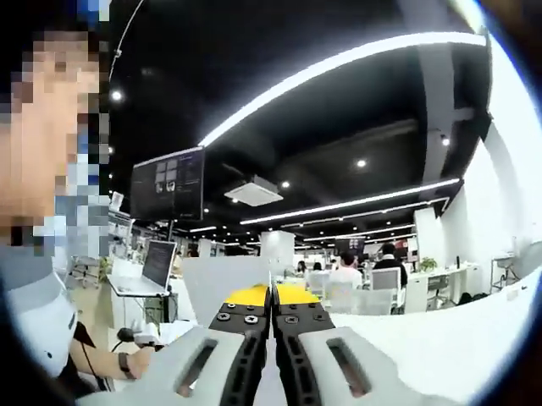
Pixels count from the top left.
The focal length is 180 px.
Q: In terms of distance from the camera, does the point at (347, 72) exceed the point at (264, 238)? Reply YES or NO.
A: NO
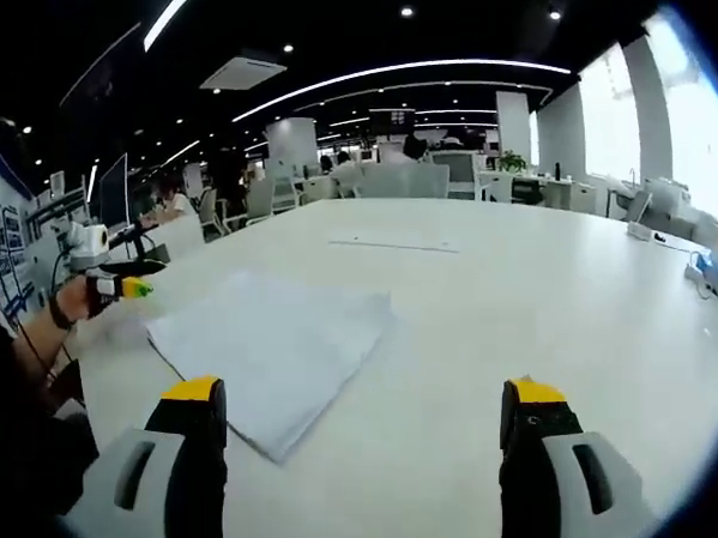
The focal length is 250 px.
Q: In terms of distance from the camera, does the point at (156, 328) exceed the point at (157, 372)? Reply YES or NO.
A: YES
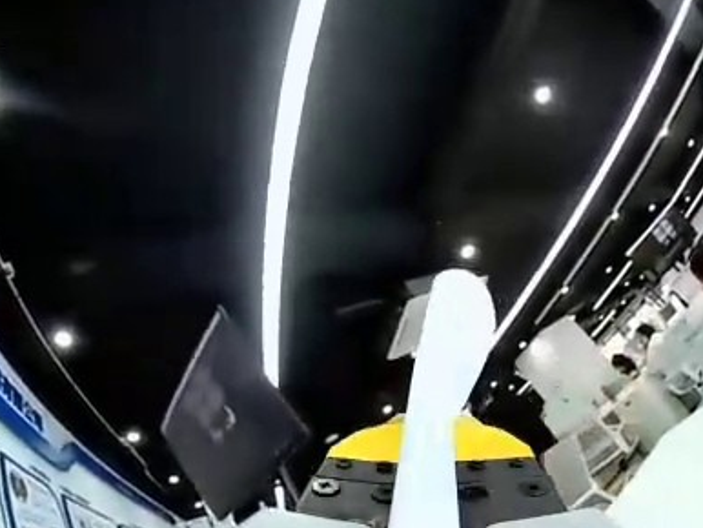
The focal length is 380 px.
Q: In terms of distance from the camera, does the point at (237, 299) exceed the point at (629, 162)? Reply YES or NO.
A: NO
